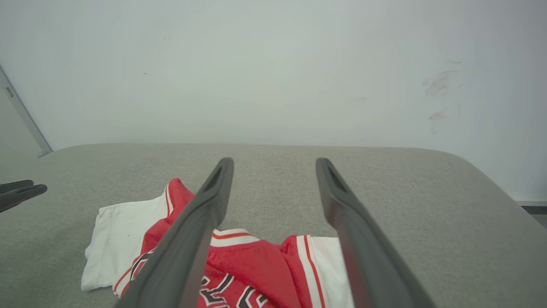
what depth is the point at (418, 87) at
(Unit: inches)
21.5 in
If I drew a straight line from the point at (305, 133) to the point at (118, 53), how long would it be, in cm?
61.7 cm
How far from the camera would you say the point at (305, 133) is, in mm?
657 mm
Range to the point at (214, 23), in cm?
53.9 cm
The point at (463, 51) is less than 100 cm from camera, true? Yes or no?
yes
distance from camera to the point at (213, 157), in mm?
465 mm
